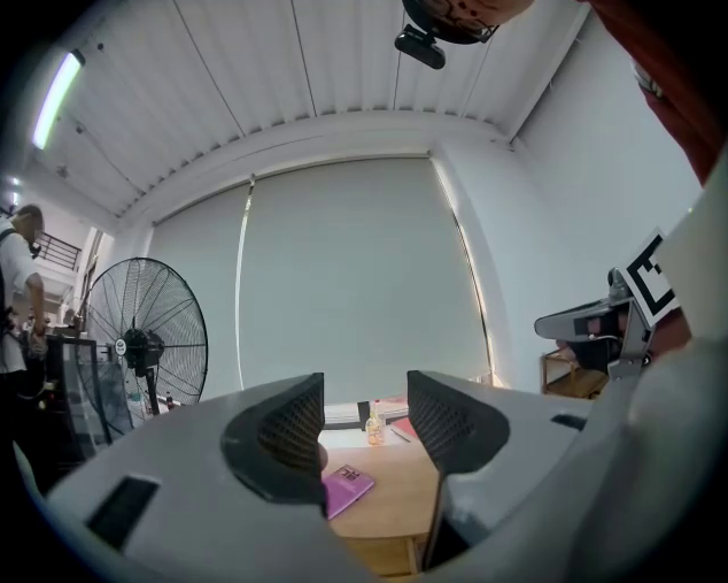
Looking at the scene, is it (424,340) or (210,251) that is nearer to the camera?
(424,340)

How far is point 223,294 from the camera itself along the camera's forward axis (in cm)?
114.2

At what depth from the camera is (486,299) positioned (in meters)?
1.073

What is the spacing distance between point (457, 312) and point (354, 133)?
1.712 metres

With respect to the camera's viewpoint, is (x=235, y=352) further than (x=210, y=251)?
No

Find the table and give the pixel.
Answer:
[388, 508]

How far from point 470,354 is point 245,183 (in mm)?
2478

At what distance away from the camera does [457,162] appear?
113.0 cm

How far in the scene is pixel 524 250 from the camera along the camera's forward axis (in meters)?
0.969

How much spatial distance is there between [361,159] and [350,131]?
27.1 centimetres

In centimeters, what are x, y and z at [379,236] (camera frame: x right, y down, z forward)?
(11.2, -39.9, 121.2)

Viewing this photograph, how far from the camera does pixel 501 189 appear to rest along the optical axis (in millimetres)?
1081

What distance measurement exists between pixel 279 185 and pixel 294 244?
26.90 inches

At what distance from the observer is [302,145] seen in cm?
124.0

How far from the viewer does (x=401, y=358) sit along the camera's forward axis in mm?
1039

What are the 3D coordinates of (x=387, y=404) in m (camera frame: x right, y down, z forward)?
(0.163, 0.786, 1.080)

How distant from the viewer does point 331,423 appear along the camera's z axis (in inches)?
42.49

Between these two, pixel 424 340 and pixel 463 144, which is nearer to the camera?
pixel 424 340
